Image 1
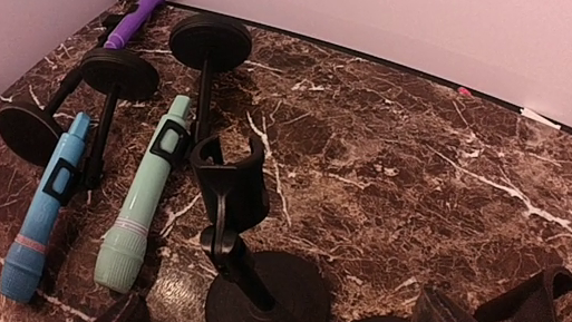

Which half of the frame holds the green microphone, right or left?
Left
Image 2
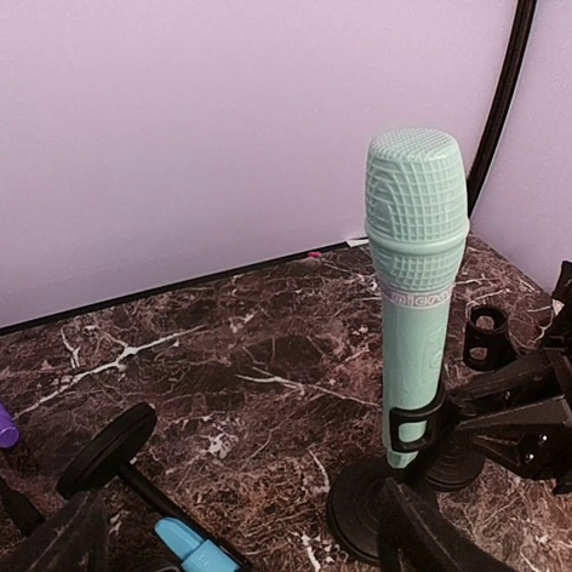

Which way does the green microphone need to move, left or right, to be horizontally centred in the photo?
Left
